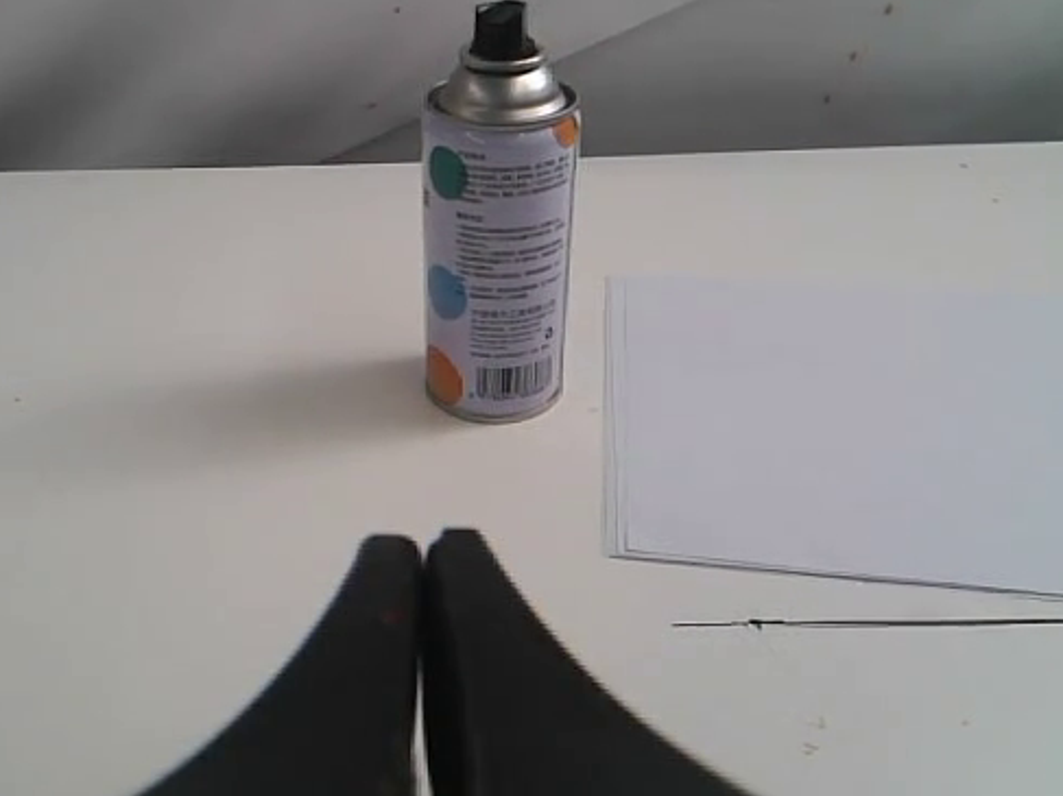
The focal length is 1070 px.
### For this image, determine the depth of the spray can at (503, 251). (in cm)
40.8 centimetres

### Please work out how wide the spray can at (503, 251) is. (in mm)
57 millimetres

